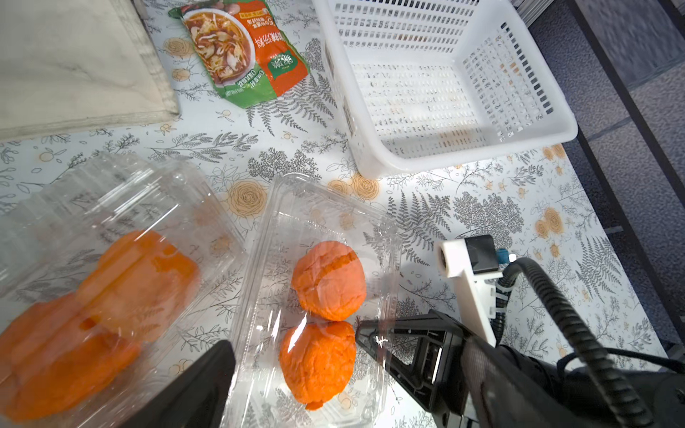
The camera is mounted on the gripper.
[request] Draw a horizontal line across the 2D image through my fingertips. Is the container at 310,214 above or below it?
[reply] above
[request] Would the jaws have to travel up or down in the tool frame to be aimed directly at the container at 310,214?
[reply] down
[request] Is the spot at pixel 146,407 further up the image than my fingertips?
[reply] no
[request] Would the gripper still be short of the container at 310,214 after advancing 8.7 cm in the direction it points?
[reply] yes
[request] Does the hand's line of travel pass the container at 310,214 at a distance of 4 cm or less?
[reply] no
